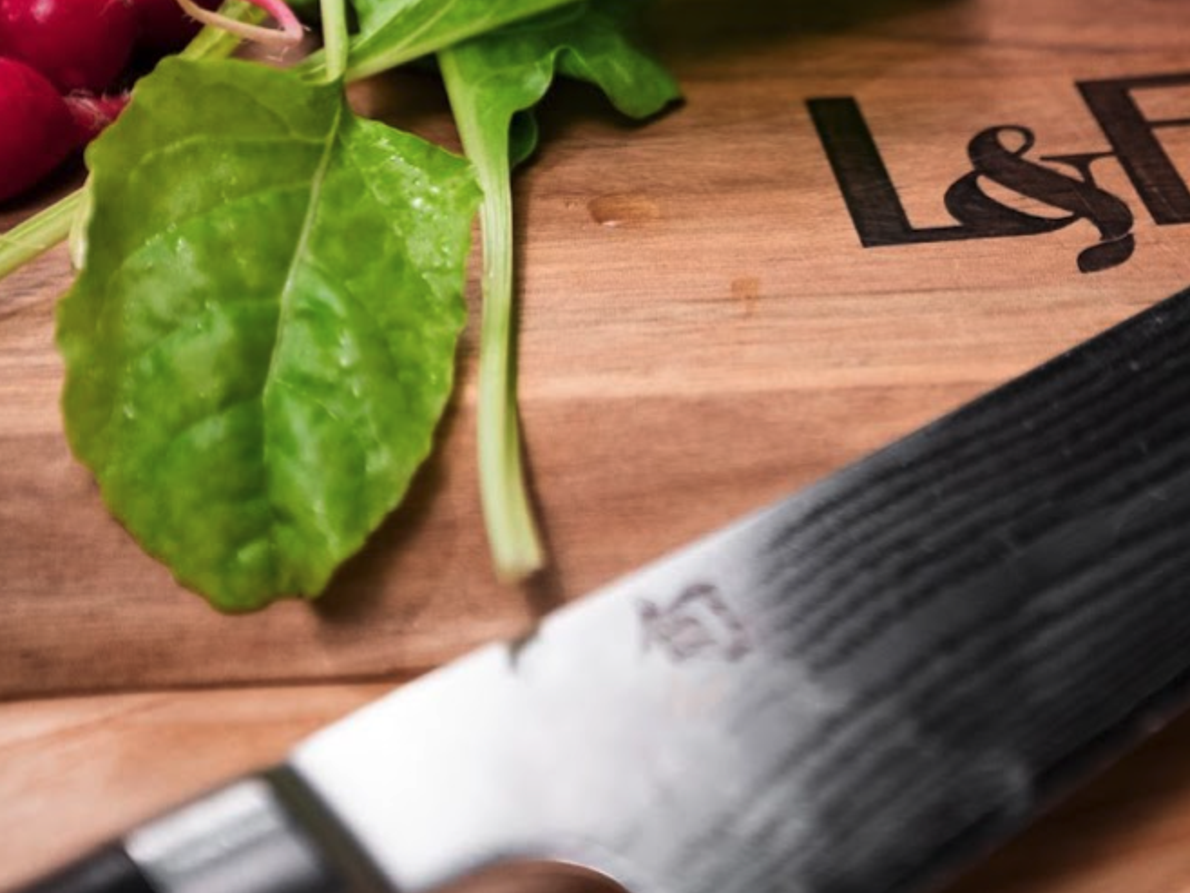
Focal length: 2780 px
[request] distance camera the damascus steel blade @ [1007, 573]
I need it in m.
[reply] 0.368 m
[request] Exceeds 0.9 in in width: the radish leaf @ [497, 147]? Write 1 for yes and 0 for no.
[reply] 1
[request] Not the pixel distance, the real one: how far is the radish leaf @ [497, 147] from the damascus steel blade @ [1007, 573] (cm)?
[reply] 11.6 cm
